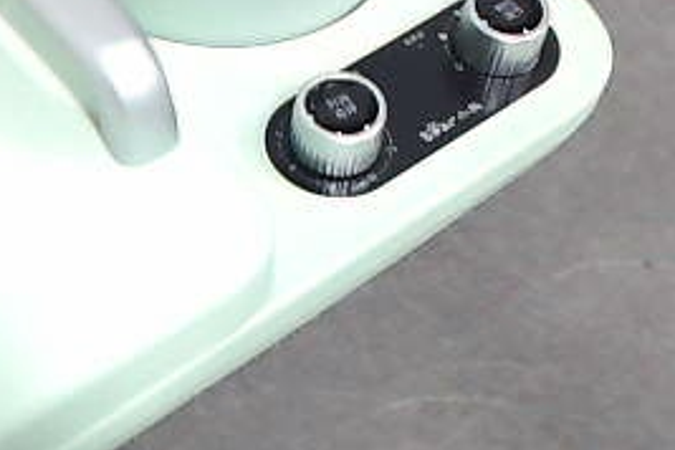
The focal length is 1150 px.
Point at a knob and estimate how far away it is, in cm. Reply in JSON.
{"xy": [504, 24], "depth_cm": 43.0}
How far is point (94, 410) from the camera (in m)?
0.345
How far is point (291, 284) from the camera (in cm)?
38.4
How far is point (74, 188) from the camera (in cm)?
35.4
